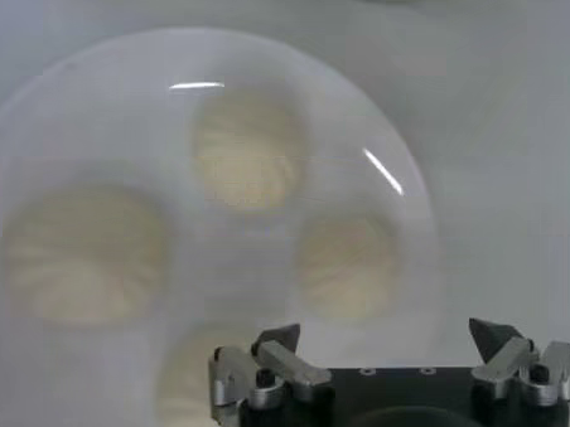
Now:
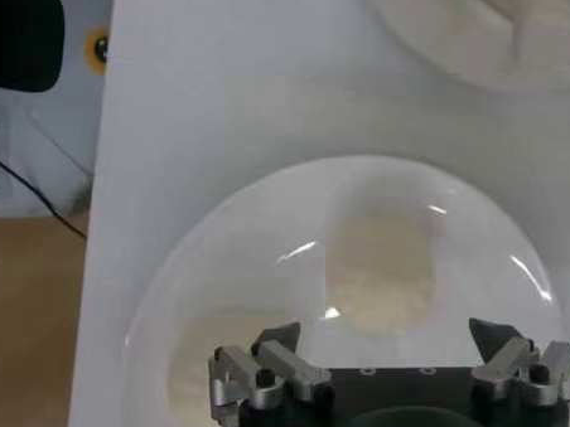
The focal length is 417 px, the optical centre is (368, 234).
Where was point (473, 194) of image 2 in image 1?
[336, 78]
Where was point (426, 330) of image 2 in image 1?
[303, 216]
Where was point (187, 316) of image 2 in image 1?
[26, 190]
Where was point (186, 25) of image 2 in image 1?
out of view
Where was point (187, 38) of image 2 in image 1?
out of view
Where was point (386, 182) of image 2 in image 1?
[249, 59]
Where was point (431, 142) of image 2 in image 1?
[295, 38]
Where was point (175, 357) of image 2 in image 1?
[13, 237]
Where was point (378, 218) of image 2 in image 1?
[244, 99]
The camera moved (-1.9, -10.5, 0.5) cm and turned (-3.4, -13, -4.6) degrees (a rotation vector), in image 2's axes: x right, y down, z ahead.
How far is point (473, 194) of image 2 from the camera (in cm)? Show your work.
Same point in image 1: (336, 78)
Lens distortion: small
With the camera's turn undone = (336, 78) rotated by (3.4, 13, 4.6) degrees = (446, 49)
Shift in y = 49 − 194 = -145 px
Pixels from centre = 49 − 234 = -185 px
Depth = (focal length × move down − pixels from centre × move ahead) / shift = (417 × (-10.5) − (-185) × 0.5) / (-145) = (-4378.5 − (-92.5)) / (-145) = -4286 / (-145) = 29.6 cm
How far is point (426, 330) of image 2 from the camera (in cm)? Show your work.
Same point in image 1: (303, 216)
Lens distortion: small
With the camera's turn undone = (303, 216) rotated by (3.4, 13, 4.6) degrees = (401, 190)
Shift in y = 190 − 330 = -140 px
Pixels from centre = 190 − 234 = -44 px
Depth = (focal length × move down − pixels from centre × move ahead) / shift = (417 × (-10.5) − (-44) × 0.5) / (-140) = (-4378.5 − (-22)) / (-140) = -4356.5 / (-140) = 31.1 cm
